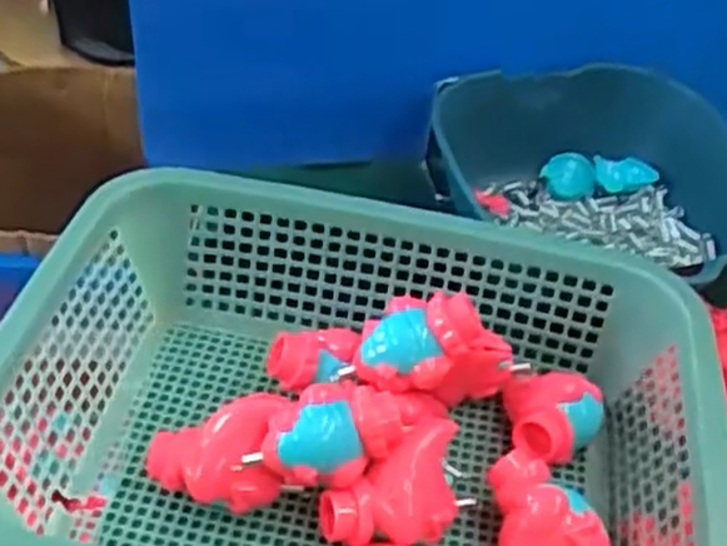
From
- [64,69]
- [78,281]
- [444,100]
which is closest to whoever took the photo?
[78,281]

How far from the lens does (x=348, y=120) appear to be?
0.67m

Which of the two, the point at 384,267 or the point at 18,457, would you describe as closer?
the point at 18,457

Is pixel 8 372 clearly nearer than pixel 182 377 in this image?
Yes

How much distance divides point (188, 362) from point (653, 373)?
0.27m

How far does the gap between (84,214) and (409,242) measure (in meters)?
0.18

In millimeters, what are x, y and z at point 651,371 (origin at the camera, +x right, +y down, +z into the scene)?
(160, 55, 504)

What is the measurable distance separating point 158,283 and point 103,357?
65mm

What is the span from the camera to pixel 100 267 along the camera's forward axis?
50.1cm

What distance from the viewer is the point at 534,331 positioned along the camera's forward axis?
54.4 centimetres

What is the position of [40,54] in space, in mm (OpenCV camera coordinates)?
(-441, -297, 1238)

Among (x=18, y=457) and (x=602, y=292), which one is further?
(x=602, y=292)

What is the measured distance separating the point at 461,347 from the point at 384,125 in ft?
0.85

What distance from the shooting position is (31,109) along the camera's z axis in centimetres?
127.1

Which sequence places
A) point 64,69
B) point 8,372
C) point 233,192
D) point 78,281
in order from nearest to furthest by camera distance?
point 8,372 → point 78,281 → point 233,192 → point 64,69

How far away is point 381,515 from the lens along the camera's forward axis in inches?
17.25

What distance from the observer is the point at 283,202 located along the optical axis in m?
0.53

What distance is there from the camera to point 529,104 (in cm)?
66.9

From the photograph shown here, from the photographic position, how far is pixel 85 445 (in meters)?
0.48

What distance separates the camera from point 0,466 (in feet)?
1.35

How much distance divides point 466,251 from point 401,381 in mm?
97

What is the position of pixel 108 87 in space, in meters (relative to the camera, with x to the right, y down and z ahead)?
(-0.356, -0.258, 1.265)

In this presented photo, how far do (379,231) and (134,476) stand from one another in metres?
0.20
